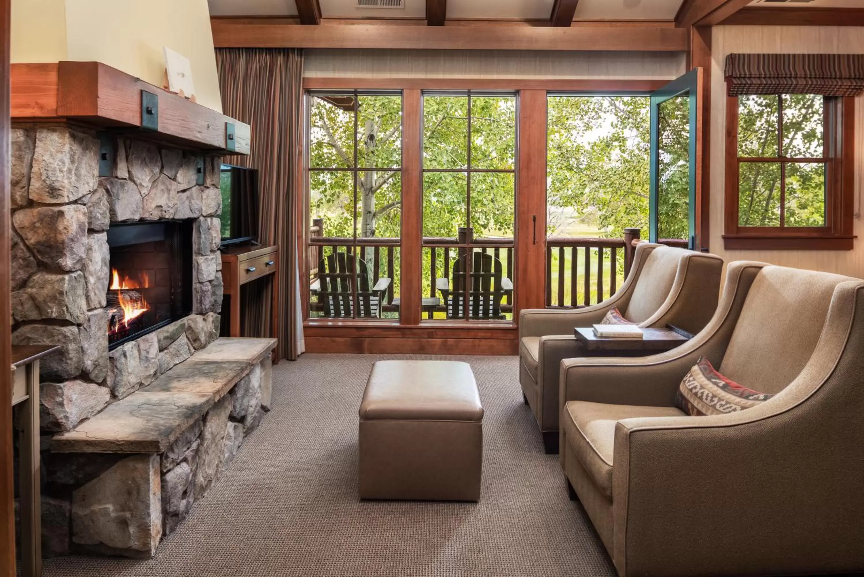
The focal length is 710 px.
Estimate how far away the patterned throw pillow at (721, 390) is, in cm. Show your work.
Edges: (697, 361), (767, 400)
True span ≈ 27.3 cm
Span in pixels = √((767 − 697)² + (400 − 361)²) = 80 px
Depth = focal length × true span / span in pixels = 710 × 27.3 / 80 = 242.3 cm
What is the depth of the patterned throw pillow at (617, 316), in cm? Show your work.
Edges: (600, 322), (636, 323)
True span ≈ 19.5 cm
Span in pixels = √((636 − 600)² + (323 − 322)²) = 36 px
Depth = focal length × true span / span in pixels = 710 × 19.5 / 36 = 384.6 cm
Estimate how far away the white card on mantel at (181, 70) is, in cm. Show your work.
Edges: (164, 47), (194, 101)
True span ≈ 27.2 cm
Span in pixels = √((194 − 164)² + (101 − 47)²) = 62 px
Depth = focal length × true span / span in pixels = 710 × 27.2 / 62 = 311.5 cm
